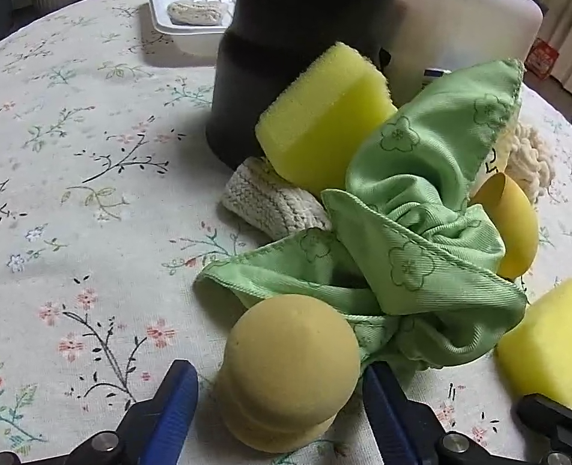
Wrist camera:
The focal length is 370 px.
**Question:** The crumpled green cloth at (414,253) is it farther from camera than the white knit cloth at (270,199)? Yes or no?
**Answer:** No.

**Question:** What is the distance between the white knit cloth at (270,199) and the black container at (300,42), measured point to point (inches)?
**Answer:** 2.6 in.

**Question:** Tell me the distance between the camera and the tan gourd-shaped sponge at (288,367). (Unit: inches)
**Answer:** 3.0 in.

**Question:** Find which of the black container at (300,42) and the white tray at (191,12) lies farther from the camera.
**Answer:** The white tray.

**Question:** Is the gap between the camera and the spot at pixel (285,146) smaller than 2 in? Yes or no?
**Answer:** No.

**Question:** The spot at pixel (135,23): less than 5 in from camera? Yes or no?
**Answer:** No.

